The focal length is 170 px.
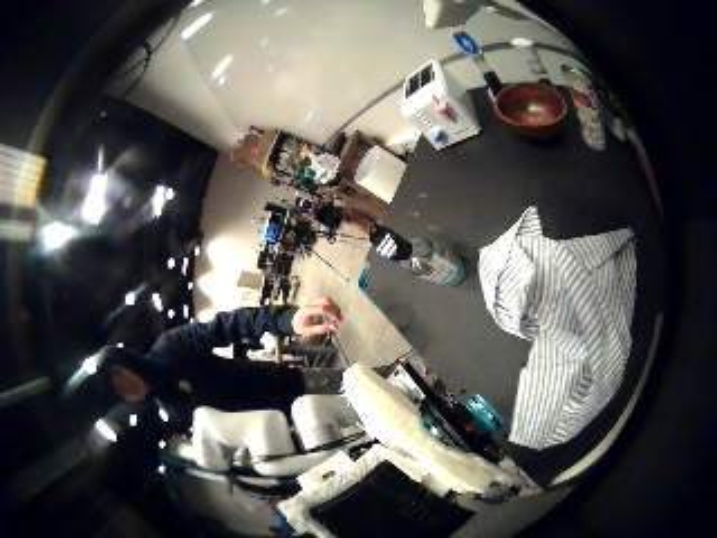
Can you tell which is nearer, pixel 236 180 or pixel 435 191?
pixel 435 191

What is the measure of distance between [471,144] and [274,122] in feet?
6.292

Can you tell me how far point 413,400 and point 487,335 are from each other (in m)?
0.308

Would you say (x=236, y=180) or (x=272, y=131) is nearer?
(x=272, y=131)

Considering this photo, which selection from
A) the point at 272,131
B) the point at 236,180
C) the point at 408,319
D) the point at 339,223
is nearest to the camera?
the point at 408,319

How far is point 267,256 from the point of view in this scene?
5038 millimetres

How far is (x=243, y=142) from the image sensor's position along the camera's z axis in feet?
4.760

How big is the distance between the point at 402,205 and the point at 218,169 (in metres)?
6.260

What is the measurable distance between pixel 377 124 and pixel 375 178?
0.430 meters

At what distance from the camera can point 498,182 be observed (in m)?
0.285

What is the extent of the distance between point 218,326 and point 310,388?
412mm

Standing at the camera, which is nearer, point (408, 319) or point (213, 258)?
point (408, 319)

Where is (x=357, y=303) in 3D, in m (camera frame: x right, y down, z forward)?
(0.009, 0.459, 2.027)

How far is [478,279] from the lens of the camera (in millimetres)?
303

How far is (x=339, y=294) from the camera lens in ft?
8.090

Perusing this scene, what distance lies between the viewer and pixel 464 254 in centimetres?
34.0

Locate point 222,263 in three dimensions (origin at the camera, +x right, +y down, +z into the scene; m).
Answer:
(-4.307, -0.080, 4.576)

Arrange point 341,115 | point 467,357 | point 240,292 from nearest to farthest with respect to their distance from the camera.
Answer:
point 467,357 < point 341,115 < point 240,292

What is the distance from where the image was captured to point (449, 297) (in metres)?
0.352

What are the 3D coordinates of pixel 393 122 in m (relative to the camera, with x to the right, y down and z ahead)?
(0.231, -0.908, 0.851)

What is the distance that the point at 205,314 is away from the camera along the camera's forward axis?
14.952 ft

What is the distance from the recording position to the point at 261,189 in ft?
14.887

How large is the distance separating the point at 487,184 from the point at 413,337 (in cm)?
41.8
